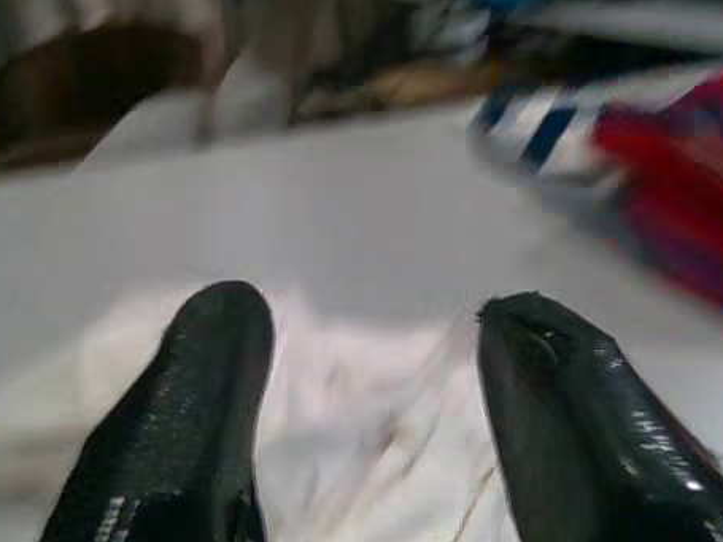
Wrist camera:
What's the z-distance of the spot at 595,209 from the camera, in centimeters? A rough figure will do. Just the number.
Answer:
52
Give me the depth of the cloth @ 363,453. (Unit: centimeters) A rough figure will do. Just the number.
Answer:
30
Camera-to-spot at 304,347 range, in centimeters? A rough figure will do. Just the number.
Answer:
37
